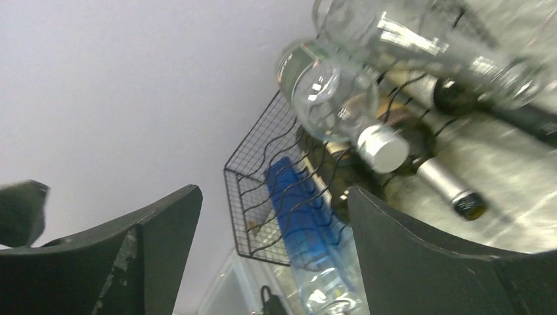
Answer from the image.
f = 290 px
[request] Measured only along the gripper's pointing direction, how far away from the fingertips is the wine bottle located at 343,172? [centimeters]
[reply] 14.9cm
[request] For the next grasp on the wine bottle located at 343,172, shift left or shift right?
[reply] Right
